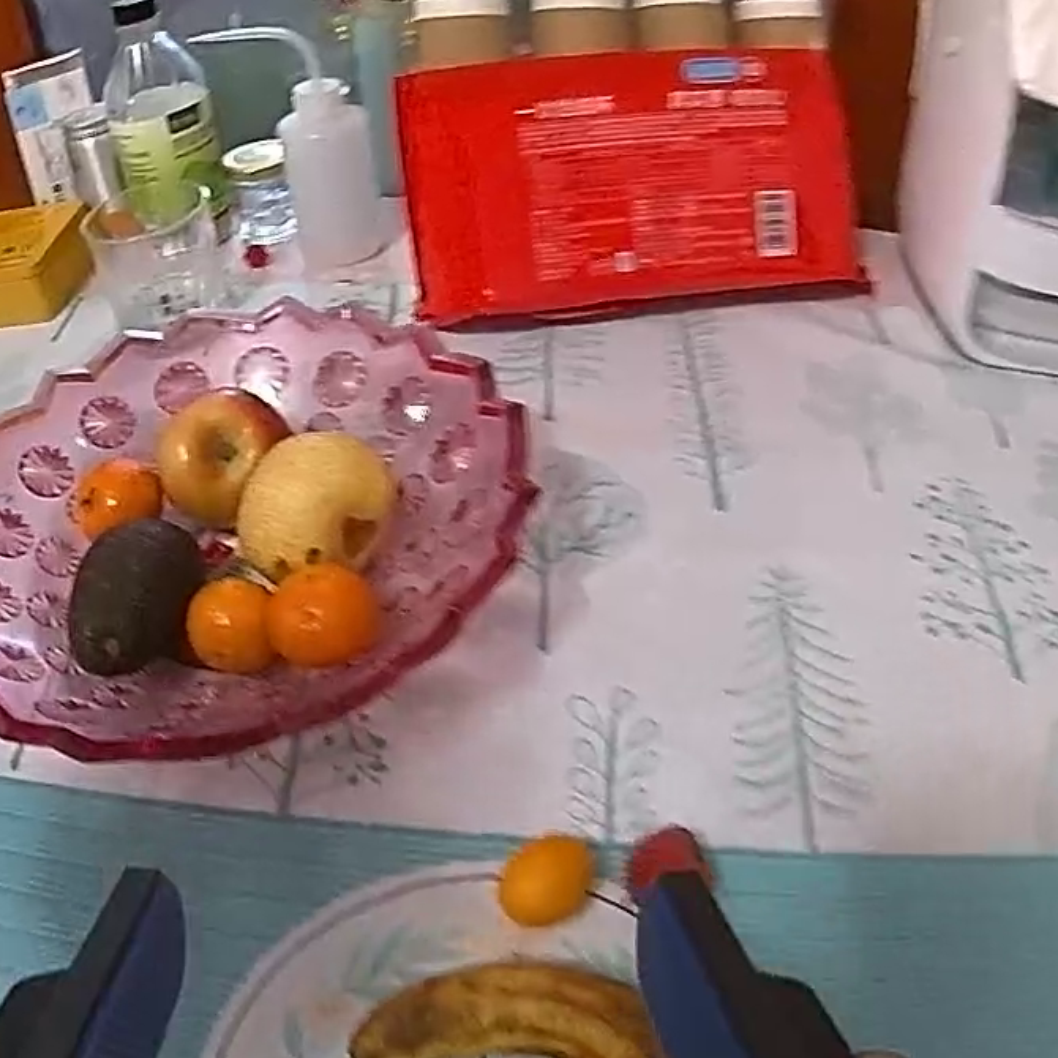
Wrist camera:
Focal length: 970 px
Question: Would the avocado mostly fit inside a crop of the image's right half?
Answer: no

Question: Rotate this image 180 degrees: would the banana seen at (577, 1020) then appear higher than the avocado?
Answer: yes

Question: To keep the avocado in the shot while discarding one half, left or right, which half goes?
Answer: right

